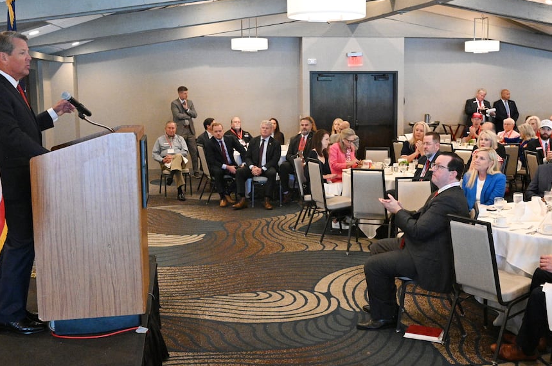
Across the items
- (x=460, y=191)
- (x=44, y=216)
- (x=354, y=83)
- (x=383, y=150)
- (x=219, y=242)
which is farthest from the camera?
(x=354, y=83)

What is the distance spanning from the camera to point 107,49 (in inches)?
538

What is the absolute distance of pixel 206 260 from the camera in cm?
694

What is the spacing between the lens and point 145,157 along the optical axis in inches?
147

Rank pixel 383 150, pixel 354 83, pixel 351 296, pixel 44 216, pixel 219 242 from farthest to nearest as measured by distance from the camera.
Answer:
pixel 354 83
pixel 383 150
pixel 219 242
pixel 351 296
pixel 44 216

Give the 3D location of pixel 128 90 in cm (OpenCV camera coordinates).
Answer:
(-338, -214, 1455)

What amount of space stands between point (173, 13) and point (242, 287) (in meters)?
6.43

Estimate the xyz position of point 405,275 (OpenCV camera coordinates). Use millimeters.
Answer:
(972, 688, 4671)

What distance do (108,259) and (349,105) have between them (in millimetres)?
11787

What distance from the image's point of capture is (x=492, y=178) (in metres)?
5.82

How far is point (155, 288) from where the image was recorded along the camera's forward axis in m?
4.53

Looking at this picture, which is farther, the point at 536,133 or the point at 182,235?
the point at 536,133

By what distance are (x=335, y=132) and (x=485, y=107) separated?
6.36m

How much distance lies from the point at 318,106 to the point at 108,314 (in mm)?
11604

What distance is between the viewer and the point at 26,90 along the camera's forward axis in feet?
42.7

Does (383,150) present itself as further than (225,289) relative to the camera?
Yes

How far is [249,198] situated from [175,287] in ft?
15.6

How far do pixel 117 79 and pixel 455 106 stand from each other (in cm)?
821

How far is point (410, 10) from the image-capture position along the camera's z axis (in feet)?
34.3

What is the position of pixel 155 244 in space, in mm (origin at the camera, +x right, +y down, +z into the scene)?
(-1446, 738, 7705)

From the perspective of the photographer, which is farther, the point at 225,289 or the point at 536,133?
the point at 536,133

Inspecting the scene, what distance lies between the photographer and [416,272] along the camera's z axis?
4.62 metres

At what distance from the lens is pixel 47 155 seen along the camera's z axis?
3.13m
